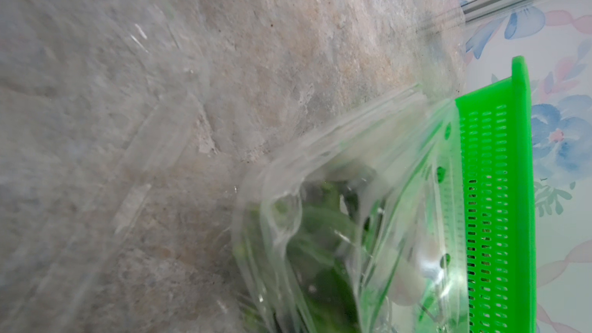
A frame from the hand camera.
**Question:** Please say if the green basket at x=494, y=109 is on the left or right of the tool.
**Answer:** right

**Question:** how far till the fingertips are even with the green basket
In cm, please. A rough figure will do.
**Answer:** 20 cm

**Question:** Which way, up or down in the wrist camera picture, should the jaws move so they point straight at the green basket?
**Answer:** up

